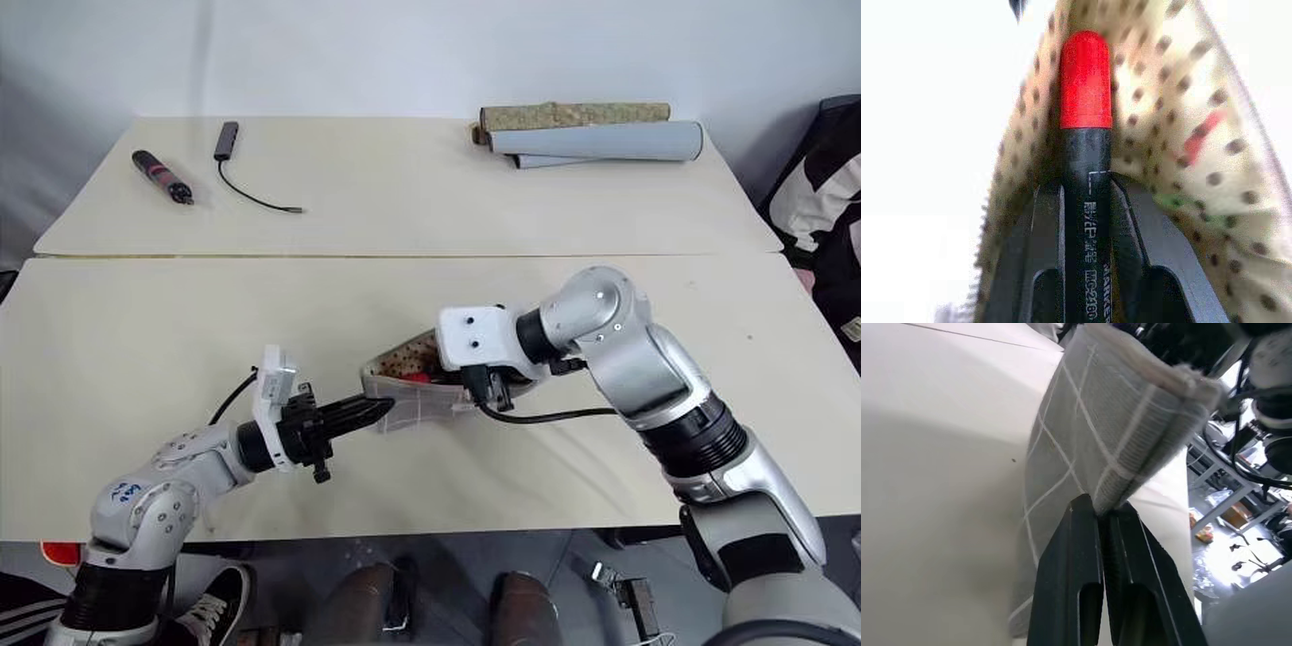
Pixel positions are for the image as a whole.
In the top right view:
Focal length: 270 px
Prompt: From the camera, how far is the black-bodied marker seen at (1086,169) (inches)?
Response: 3 in

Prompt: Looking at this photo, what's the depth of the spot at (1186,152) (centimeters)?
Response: 8 cm

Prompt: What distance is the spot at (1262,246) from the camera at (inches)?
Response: 3 in

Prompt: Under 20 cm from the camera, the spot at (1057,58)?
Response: Yes

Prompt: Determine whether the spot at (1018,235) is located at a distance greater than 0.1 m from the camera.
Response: No

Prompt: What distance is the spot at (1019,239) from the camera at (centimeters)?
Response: 7 cm

